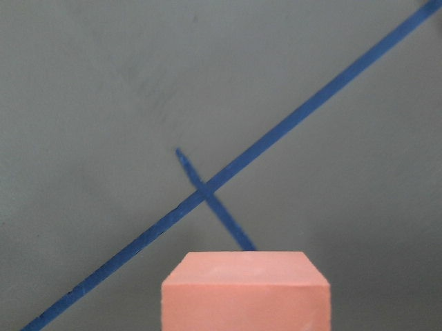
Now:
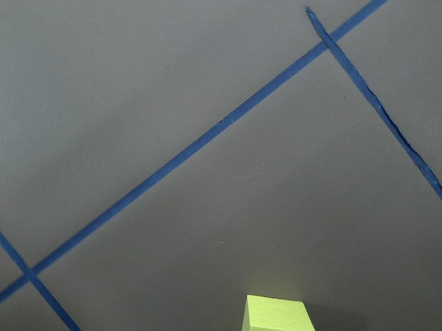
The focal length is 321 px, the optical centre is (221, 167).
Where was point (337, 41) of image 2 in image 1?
[214, 192]
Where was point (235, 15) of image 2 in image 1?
[86, 159]
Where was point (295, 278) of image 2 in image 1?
out of view
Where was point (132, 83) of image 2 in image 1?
out of view
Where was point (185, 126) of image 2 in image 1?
[24, 299]
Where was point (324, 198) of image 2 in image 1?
out of view
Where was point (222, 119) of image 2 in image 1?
[71, 290]
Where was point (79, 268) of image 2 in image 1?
out of view
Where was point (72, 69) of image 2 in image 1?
out of view
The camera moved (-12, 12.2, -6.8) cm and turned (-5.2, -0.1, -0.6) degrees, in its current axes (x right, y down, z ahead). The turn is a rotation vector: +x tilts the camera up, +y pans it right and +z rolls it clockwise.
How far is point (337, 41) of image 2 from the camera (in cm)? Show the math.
Match in image 1: (214, 192)
Lens distortion: small
Without the rotation = (214, 192) rotated by (5.2, 0.1, 0.6) degrees = (214, 163)
Disparity in x = 214 − 337 = -123 px
Pixels from centre = 214 − 221 = -7 px
Depth = (focal length × move right − pixels from centre × move ahead) / disparity = (321 × (-12) − (-7) × (-6.8)) / (-123) = (-3852 − 47.6) / (-123) = -3899.6 / (-123) = 31.7 cm
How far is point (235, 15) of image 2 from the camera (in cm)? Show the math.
Match in image 1: (86, 159)
Lens distortion: small
Without the rotation = (86, 159) rotated by (5.2, 0.1, 0.6) degrees = (86, 128)
Disparity in x = 86 − 235 = -149 px
Pixels from centre = 86 − 221 = -135 px
Depth = (focal length × move right − pixels from centre × move ahead) / disparity = (321 × (-12) − (-135) × (-6.8)) / (-149) = (-3852 − 918) / (-149) = -4770 / (-149) = 32.0 cm
